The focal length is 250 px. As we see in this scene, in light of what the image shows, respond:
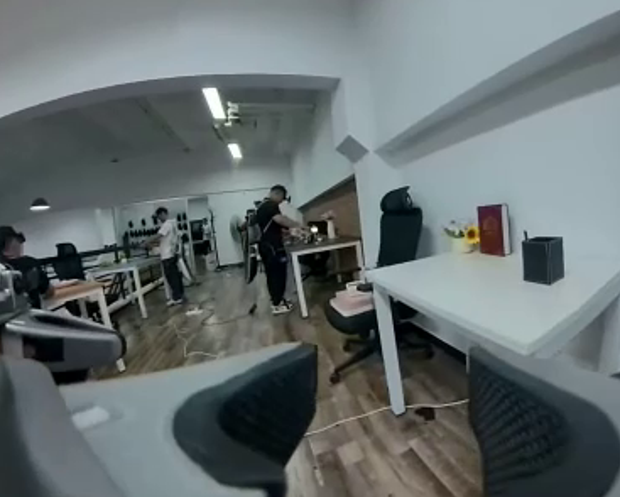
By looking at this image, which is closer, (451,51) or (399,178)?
(451,51)

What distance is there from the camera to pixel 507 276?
617 mm

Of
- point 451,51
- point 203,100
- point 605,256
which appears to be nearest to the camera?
point 605,256

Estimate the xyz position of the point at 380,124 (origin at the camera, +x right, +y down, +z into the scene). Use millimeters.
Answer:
(456, -866, 1598)

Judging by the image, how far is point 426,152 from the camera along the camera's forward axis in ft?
4.545

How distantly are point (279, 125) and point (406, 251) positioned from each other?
4637mm

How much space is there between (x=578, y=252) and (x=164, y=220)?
465.5 cm

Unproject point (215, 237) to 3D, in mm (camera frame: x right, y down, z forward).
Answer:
(-2401, -251, 6672)

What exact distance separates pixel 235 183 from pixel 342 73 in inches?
206.79

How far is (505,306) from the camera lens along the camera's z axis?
0.448 meters

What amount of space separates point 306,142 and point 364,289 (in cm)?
397.4

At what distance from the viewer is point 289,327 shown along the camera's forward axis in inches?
102.61

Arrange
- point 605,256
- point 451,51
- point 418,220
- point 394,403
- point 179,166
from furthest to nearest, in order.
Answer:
point 179,166, point 418,220, point 394,403, point 451,51, point 605,256

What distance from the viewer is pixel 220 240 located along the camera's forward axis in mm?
6675

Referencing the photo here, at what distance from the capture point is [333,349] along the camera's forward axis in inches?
77.85

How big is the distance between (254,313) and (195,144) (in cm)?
495.3

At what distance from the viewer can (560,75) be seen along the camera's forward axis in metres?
0.481

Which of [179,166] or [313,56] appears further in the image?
[179,166]

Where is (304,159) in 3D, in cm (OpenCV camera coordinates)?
(-15.0, -171.2, 489.1)

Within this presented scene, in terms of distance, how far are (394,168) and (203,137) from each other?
18.468ft

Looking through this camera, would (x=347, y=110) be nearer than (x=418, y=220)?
No

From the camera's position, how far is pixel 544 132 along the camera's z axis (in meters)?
0.611

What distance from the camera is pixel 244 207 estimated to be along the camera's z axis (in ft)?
21.833
